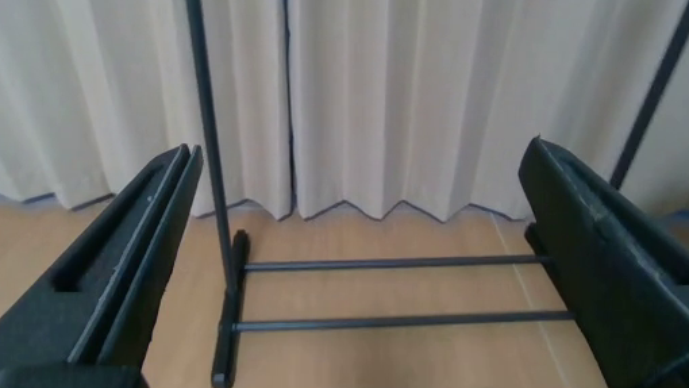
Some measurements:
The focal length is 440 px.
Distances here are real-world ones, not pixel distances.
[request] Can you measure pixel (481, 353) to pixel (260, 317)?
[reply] 18.3 inches.
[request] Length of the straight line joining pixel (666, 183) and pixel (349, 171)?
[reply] 32.6 inches.
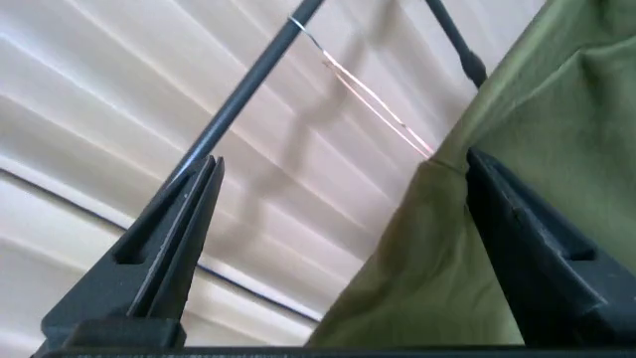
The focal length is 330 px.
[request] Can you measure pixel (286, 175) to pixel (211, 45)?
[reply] 13.0 inches.
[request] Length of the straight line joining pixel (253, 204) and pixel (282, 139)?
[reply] 6.3 inches.
